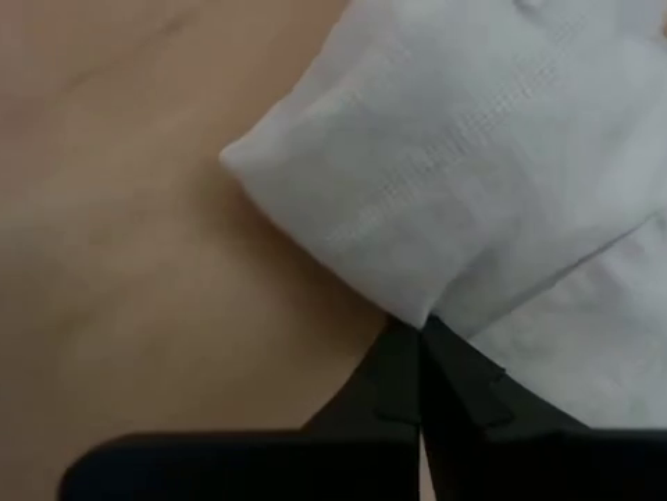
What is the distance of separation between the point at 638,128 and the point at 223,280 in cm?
11.3

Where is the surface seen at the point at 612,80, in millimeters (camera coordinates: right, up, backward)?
(71, 44, -108)

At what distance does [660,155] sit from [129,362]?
140mm

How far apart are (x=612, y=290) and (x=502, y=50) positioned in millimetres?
70

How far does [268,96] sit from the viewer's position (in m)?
0.110

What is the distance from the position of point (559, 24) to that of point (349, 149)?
6.0cm

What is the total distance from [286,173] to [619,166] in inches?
3.35

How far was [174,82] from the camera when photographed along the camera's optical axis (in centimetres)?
9.8

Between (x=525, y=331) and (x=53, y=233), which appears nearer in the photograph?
(x=53, y=233)

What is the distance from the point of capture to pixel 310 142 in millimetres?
97

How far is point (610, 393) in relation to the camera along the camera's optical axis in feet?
0.387

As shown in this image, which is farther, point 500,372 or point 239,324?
point 239,324

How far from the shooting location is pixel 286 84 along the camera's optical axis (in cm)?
11.3

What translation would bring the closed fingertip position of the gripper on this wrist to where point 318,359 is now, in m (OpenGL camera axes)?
(-0.025, -0.007, -0.006)

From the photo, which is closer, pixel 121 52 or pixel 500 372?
pixel 500 372

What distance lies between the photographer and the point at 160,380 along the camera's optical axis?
95 mm

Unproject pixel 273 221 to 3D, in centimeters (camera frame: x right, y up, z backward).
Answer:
(-1.4, 0.7, -10.9)

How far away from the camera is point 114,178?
91 mm

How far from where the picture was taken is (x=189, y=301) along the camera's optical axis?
9.9 cm

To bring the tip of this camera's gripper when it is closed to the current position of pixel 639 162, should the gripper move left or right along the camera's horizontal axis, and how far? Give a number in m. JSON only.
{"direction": "right", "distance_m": 0.060}

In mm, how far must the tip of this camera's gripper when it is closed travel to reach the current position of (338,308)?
23

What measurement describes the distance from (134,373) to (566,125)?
0.362 ft

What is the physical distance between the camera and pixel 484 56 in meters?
0.097

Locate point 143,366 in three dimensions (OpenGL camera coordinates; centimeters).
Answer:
(-3.7, -2.3, -9.3)
